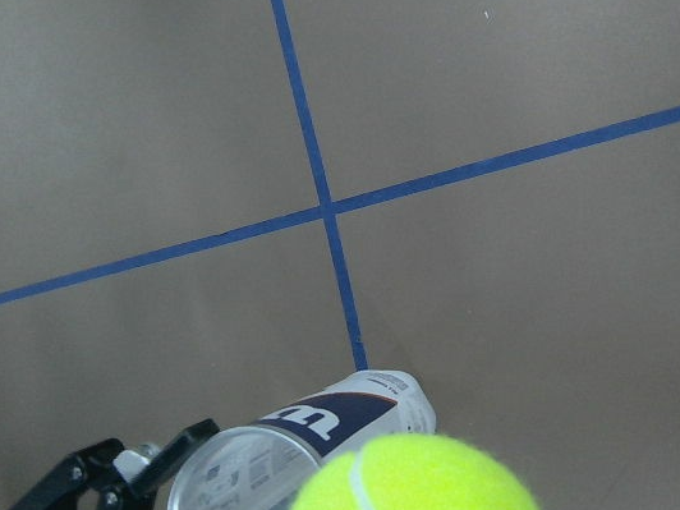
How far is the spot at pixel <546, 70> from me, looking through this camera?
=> 40.9 centimeters.
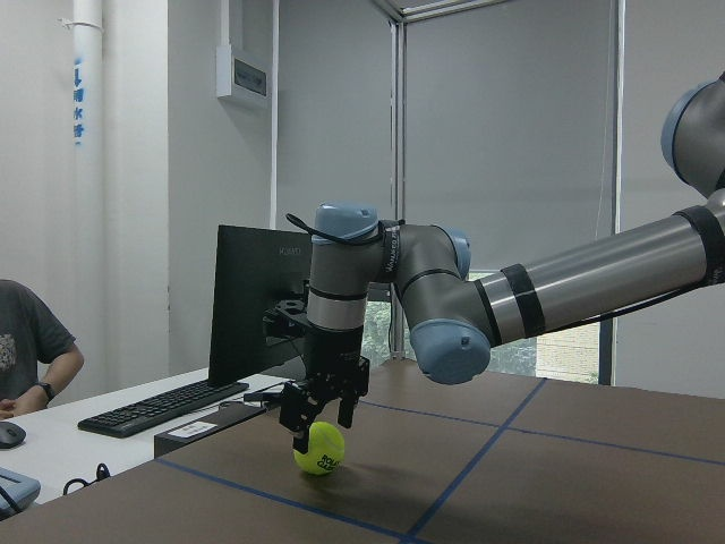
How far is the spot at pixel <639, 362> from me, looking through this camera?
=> 222.4 centimeters.
